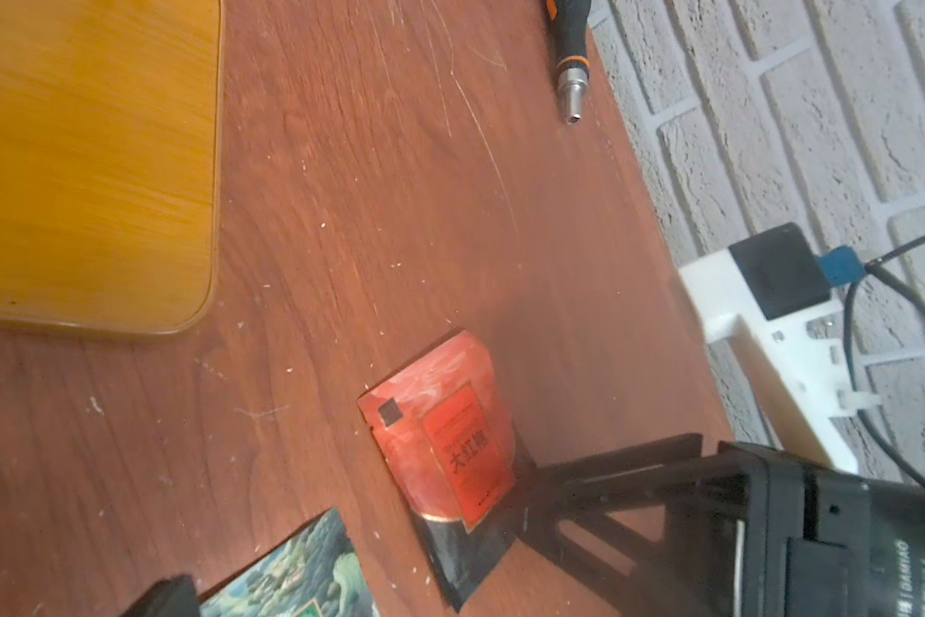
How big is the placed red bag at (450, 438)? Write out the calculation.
Actual size ≈ 9.1 cm
Edges: (415, 361), (503, 554)
Apparent size = √((503 − 415)² + (554 − 361)²) = 212 px
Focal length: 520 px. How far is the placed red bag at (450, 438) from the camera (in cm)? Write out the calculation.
Depth = focal length × actual size / apparent size = 520 × 9.1 / 212 = 22.3 cm
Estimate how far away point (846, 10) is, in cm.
41.8
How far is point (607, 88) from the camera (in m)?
0.481
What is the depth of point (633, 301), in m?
0.405
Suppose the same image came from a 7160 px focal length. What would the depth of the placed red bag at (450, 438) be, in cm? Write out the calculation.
Depth = focal length × actual size / apparent size = 7160 × 9.1 / 212 = 307.3 cm
